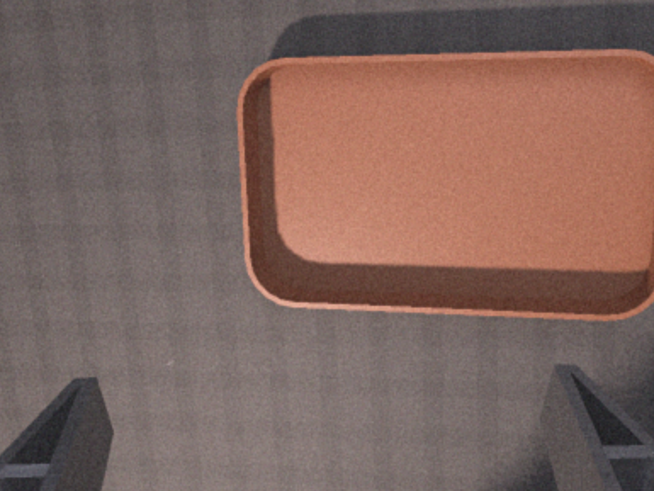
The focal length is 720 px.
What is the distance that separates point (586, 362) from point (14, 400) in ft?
0.987

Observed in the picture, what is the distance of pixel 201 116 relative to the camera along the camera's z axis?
13.40 inches

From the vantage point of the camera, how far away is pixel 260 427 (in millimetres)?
372

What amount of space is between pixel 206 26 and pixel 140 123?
5.6cm

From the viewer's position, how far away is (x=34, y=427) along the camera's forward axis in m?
0.101

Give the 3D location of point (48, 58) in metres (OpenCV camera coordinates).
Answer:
(-0.133, -0.089, 0.350)

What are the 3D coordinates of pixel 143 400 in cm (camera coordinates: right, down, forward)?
(-9.6, 8.1, 38.3)

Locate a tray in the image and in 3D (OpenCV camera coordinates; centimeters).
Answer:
[461, 182], at (5.9, -2.8, 31.8)

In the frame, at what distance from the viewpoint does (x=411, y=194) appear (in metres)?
0.324

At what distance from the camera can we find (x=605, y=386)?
32.8 centimetres

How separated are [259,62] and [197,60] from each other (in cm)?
2.9

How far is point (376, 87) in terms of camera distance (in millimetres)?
317

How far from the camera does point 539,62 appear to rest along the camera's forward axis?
30.0cm

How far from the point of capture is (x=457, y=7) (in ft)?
1.000
